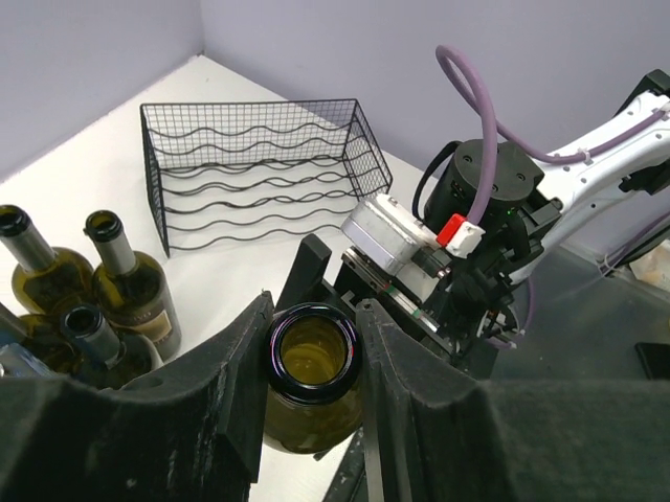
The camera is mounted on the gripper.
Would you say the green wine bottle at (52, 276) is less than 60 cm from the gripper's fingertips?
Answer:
Yes
